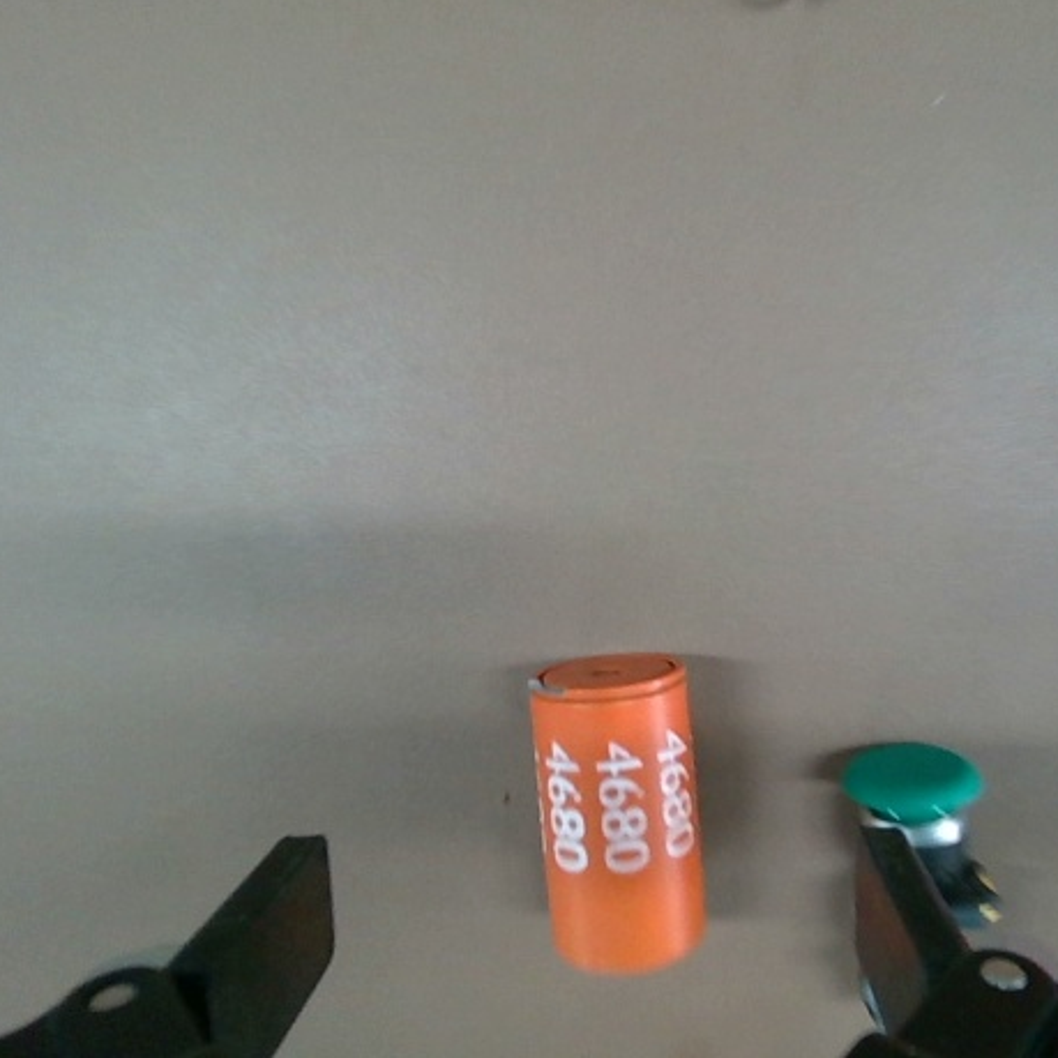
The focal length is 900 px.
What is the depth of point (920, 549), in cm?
26.9
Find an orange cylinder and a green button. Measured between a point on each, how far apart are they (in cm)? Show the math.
Orange cylinder: pixel (609, 713), depth: about 24.2 cm
Green button: pixel (907, 782), depth: about 25.1 cm
Difference across the image: about 8.6 cm
Depth difference = 25.1 - 24.2 = 0.9 cm
Total distance = sqrt(difference across the image^2 + depth difference^2) = sqrt(8.6^2 + 0.9^2) = 8.6 cm
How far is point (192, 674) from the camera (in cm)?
29.2
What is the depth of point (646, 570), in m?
0.28
